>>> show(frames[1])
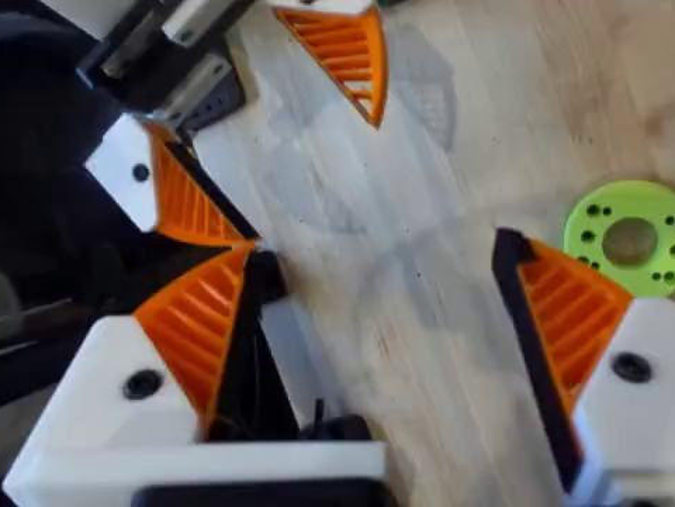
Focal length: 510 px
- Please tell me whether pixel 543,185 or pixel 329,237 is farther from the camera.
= pixel 329,237
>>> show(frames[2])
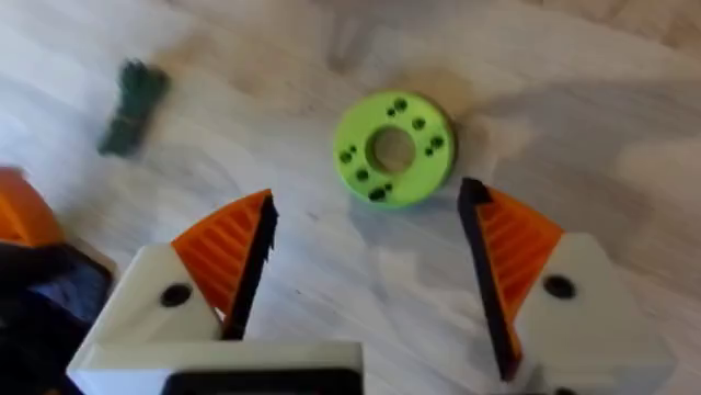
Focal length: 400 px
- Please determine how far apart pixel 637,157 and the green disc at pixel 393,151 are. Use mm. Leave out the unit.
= 165
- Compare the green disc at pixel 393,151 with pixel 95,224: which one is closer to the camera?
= green disc at pixel 393,151
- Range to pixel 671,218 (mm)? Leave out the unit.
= 264
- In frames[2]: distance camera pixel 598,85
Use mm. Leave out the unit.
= 270
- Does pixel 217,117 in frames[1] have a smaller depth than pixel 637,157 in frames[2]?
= Nope
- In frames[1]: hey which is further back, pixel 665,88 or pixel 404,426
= pixel 404,426
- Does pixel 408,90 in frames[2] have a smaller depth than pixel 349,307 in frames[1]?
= Yep
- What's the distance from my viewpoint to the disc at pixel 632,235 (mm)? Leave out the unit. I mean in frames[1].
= 360
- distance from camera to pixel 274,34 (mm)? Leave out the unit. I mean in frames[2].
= 342
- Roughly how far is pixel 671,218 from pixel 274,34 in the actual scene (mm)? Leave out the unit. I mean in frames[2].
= 326
